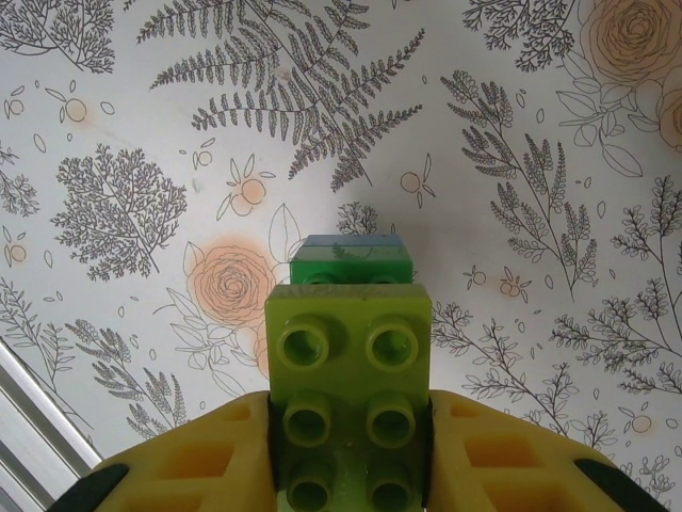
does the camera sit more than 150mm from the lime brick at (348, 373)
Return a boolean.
False

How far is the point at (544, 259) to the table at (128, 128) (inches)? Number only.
7.4

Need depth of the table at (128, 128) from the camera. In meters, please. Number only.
0.175

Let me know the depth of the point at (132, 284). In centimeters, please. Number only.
19.1

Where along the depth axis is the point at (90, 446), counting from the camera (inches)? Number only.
8.3

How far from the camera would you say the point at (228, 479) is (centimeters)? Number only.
6.1

